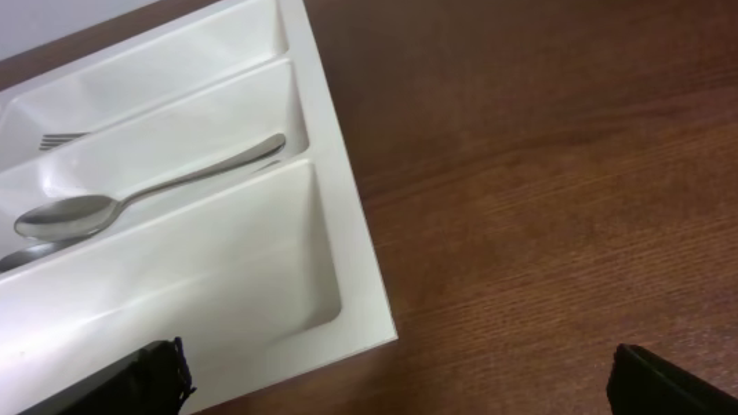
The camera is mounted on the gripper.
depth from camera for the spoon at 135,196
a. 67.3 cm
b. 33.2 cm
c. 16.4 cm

b

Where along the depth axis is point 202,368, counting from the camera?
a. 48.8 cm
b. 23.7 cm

b

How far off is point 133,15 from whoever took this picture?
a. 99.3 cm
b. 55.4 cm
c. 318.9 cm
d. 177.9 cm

b

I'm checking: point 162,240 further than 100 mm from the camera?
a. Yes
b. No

a

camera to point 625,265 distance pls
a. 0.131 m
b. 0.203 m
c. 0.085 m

b

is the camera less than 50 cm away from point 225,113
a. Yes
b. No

a

